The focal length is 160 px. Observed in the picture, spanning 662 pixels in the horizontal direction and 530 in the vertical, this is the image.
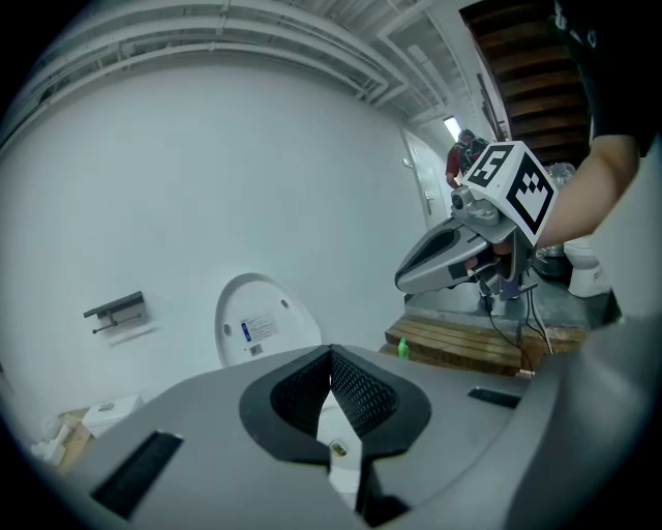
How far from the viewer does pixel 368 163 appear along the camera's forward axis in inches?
48.40

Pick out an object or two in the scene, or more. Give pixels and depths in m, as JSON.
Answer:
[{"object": "lid", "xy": [259, 325], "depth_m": 0.627}]

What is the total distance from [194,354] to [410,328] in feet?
5.014

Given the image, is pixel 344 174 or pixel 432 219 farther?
pixel 432 219

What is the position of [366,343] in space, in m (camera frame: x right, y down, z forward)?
(0.292, 0.618, 1.173)

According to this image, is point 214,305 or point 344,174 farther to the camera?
point 344,174

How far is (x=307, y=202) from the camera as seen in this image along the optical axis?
88.8cm

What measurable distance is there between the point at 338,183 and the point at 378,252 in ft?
2.012

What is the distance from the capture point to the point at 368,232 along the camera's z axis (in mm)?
1190

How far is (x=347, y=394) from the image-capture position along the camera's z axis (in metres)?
0.086

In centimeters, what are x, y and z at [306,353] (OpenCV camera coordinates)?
(-1.6, 5.9, 9.8)

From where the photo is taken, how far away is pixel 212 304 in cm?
60.5

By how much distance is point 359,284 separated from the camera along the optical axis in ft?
3.684

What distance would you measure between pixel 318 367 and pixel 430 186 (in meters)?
2.824

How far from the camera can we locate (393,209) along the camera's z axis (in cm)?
140.5

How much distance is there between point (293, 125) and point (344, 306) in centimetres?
128.1

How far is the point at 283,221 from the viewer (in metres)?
0.807

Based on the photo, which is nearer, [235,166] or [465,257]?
[465,257]
